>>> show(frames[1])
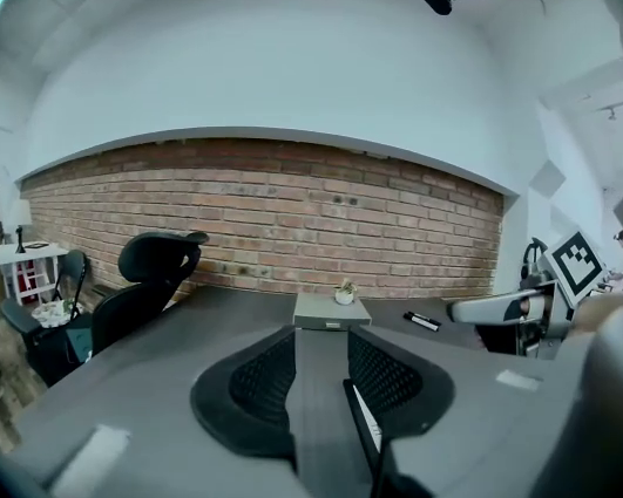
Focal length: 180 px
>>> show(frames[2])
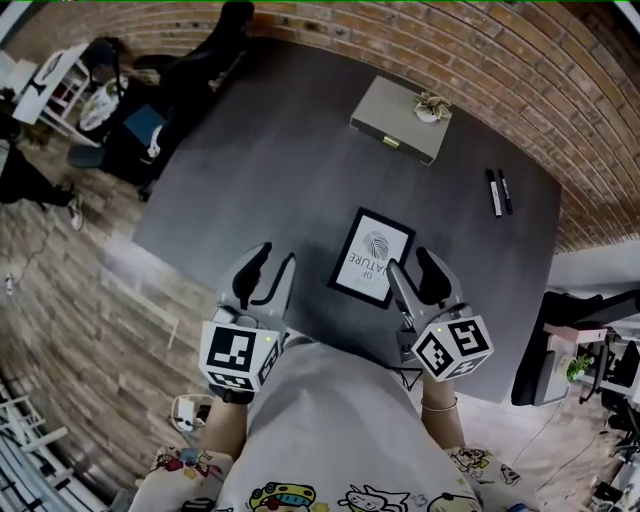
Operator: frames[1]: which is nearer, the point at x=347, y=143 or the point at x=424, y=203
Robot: The point at x=347, y=143
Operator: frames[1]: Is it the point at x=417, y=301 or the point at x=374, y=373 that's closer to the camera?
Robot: The point at x=374, y=373
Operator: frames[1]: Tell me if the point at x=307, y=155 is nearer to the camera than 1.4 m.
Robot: Yes
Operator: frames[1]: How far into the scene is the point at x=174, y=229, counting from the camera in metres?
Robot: 0.722 m
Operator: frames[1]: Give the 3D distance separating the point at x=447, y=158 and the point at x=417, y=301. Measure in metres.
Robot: 0.682 m
